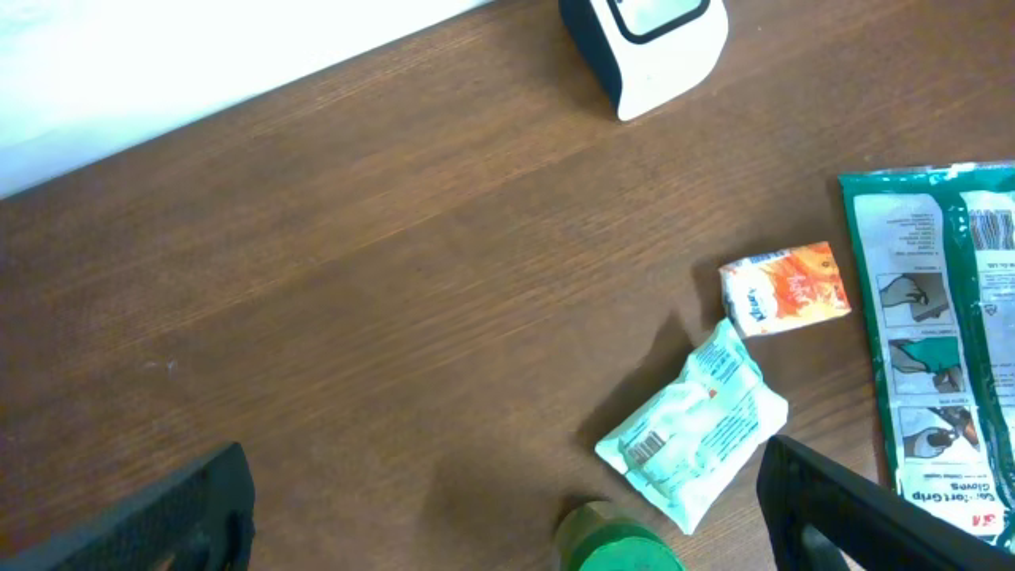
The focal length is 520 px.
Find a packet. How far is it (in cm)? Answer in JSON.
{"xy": [682, 444], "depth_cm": 34.0}
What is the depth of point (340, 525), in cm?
35.1
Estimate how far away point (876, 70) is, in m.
0.425
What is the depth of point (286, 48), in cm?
38.0
